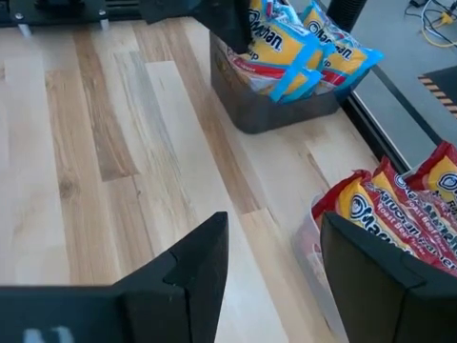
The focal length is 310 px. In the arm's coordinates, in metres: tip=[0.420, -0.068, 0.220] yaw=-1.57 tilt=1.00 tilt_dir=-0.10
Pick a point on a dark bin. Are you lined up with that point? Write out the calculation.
Dark bin: at (270, 108)
Going straight down, the gripper lands at: (220, 332)
Error right in the image ~ 0.044 m
Error up in the image ~ 0.242 m
Image right, in the arm's axes = (cos(yaw), sin(yaw)) = (cos(-1.57), sin(-1.57)) = (0.001, -1.000)
Image up, in the arm's axes = (-sin(yaw), cos(yaw)) = (1.000, 0.001)
Move = error right * image right + error up * image up = 0.044 * (0.001, -1.000) + 0.242 * (1.000, 0.001) = (0.242, -0.044) m
Goal = tip + move = (0.420, -0.068) + (0.242, -0.044) = (0.662, -0.112) m
Length of the move = sqrt(0.242**2 + (-0.044)**2) = 0.246 m
Lined up (within 0.02 m)? 0.246 >= 0.02, so no
